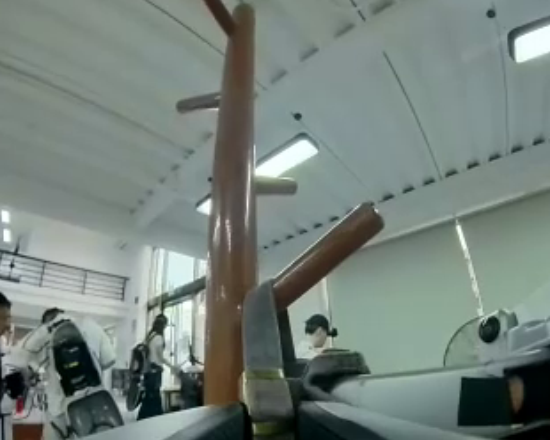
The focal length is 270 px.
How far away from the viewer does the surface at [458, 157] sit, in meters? 2.395 m
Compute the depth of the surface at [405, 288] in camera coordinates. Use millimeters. 2831 mm
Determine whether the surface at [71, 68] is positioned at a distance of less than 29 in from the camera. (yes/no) no
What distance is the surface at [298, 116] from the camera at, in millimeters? 2004 mm
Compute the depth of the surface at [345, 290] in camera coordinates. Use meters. 3.302 m
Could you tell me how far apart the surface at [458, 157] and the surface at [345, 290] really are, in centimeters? 202.6 cm
